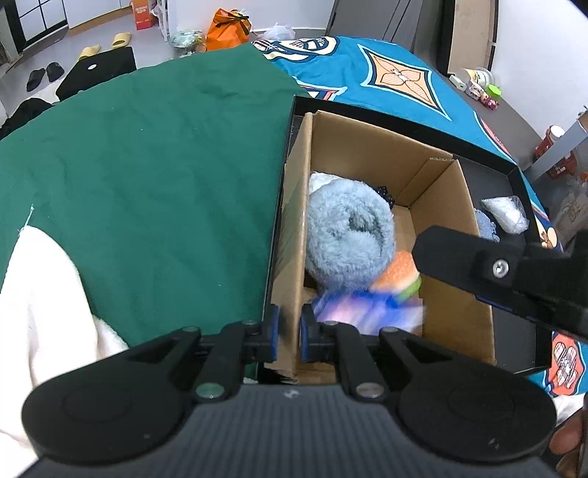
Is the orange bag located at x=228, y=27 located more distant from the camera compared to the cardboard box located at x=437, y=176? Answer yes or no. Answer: Yes.
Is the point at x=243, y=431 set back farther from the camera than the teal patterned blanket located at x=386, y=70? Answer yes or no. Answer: No.
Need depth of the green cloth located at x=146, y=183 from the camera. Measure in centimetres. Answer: Approximately 27.5 cm.
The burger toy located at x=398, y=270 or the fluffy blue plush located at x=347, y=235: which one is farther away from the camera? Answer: The burger toy.
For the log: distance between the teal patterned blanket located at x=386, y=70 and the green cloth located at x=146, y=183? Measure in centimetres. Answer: Approximately 49.3 cm.
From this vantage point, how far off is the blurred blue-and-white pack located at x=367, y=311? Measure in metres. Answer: Approximately 0.196 m.
